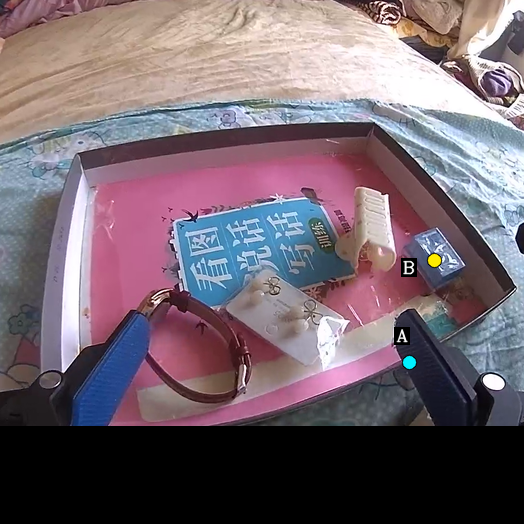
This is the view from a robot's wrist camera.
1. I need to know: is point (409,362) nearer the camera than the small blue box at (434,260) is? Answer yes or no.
Yes
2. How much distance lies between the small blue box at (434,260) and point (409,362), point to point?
137 millimetres
